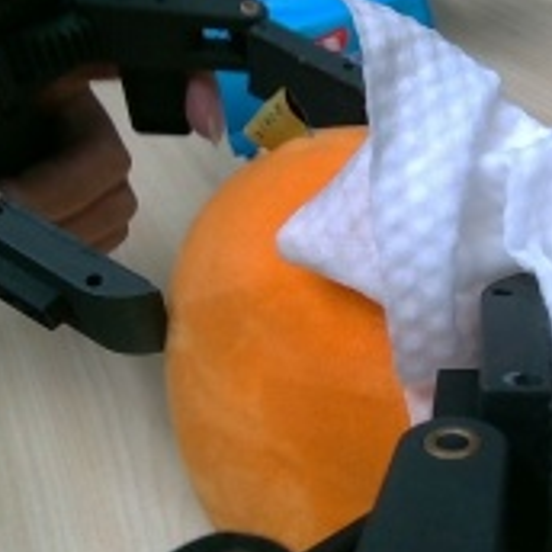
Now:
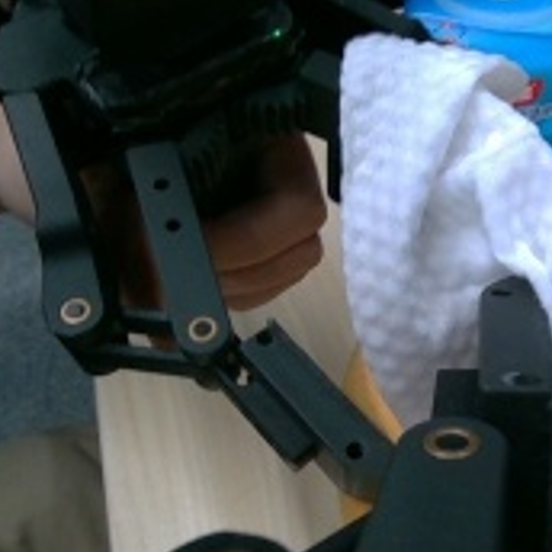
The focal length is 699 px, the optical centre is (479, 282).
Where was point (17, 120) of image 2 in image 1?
out of view
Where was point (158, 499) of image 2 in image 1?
[7, 511]
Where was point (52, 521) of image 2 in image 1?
out of view
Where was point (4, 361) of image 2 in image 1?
out of view
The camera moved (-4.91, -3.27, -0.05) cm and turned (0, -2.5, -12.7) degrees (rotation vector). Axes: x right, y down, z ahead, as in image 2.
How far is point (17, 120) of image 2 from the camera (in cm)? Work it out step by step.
Same point in image 1: out of view, so can't triangulate
Depth ≈ 14.1 cm
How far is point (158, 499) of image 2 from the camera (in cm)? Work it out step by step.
Same point in image 1: (7, 511)
Lens distortion: small
Without the rotation = (7, 511) rotated by (0, 2.5, 12.7) degrees = (13, 401)
Shift in x = 13 − 158 = -145 px
Pixels from centre = 13 − 479 = -466 px
Depth = (focal length × move right − pixels from centre × move ahead) / shift = (699 × (-4.91) − (-466) × (-0.05)) / (-145) = (-3432.09 − 23.3) / (-145) = -3455.39 / (-145) = 23.8 cm
